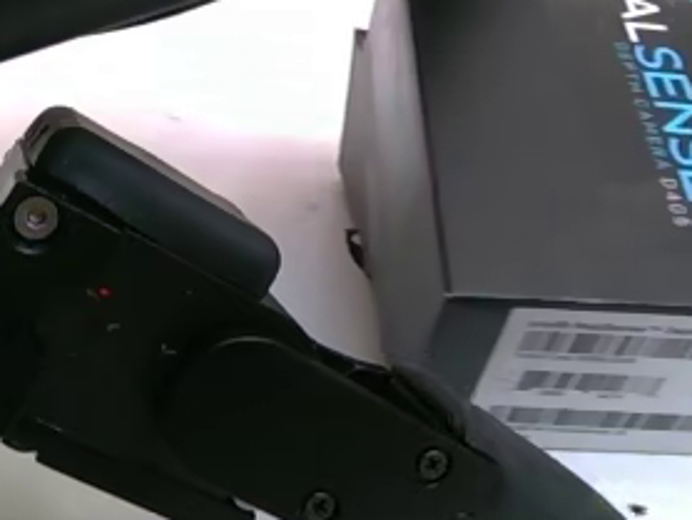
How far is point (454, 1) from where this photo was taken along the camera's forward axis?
15.8cm

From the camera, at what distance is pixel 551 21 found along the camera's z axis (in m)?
0.16

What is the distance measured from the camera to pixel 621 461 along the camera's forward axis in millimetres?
167

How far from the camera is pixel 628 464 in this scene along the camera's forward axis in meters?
0.17
